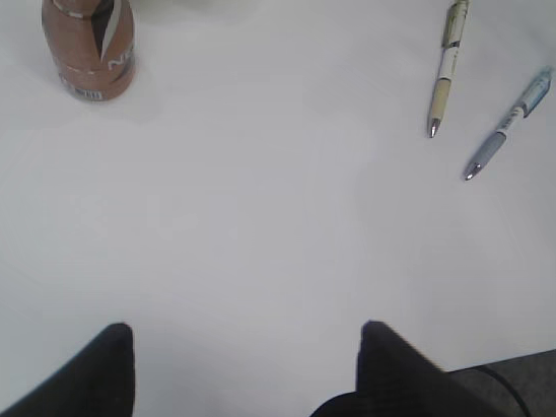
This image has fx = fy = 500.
(1) How far are the tips of the gripper jaws from the coffee at x=90, y=50, in centimeters?
Solution: about 25 cm
(2) Tell me whether the jaws would still fall short of the cream pen at x=447, y=63 once pushed 19 cm along their axis. True or false?
Solution: true
(3) sideways + vertical offset from gripper axis to the cream pen at x=447, y=63
(Unit: centimeters)
Solution: 18 cm right and 5 cm up
(4) if the hand moves 10 cm straight ahead, does it still fall short of the blue pen at x=509, y=125
True or false?
Solution: true
